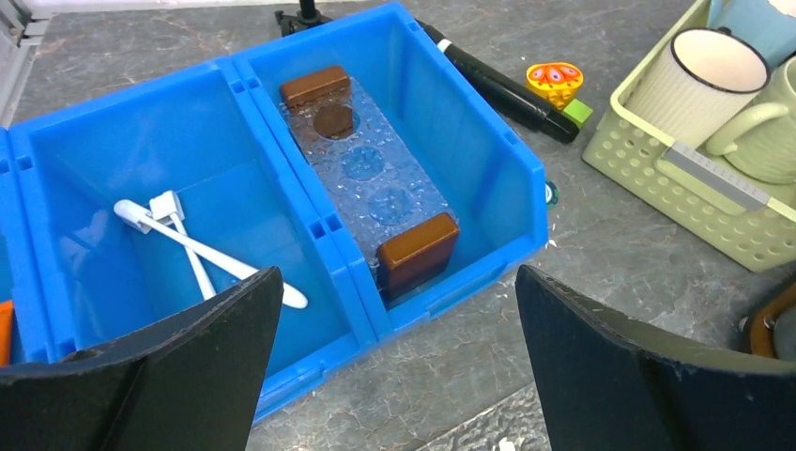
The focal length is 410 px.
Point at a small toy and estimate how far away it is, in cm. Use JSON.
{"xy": [554, 79], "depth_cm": 43.3}
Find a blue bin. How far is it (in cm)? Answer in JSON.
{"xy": [482, 166], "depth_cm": 32.6}
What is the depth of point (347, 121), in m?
0.34
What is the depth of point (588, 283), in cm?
36.0
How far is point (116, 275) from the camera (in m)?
0.29
